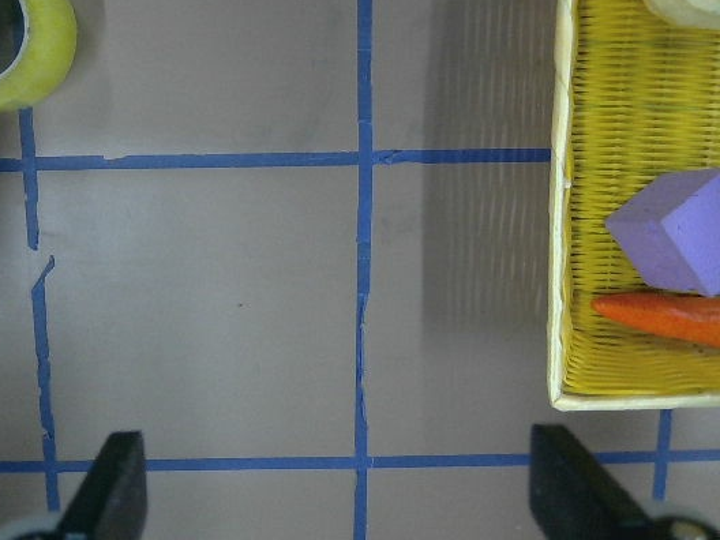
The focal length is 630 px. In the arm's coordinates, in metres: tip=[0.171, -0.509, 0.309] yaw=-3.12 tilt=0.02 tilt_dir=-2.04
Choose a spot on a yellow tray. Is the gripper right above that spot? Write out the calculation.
Yellow tray: at (636, 107)
Spot straight below the gripper: (303, 255)
Offset right in the picture ≈ 0.235 m
Offset up in the picture ≈ 0.104 m
Picture right, in the arm's axes = (cos(yaw), sin(yaw)) = (cos(-3.12), sin(-3.12)) = (-1.000, -0.022)
Picture up, in the arm's axes = (-sin(yaw), cos(yaw)) = (0.022, -1.000)
Move = offset right * picture right + offset up * picture up = 0.235 * (-1.000, -0.022) + 0.104 * (0.022, -1.000) = (-0.233, -0.109) m
New position = tip + move = (0.171, -0.509) + (-0.233, -0.109) = (-0.062, -0.618) m
Length of the move = sqrt((-0.233)^2 + (-0.109)^2) = 0.257 m
Lined up (within 0.02 m)? 0.257 >= 0.02, so no
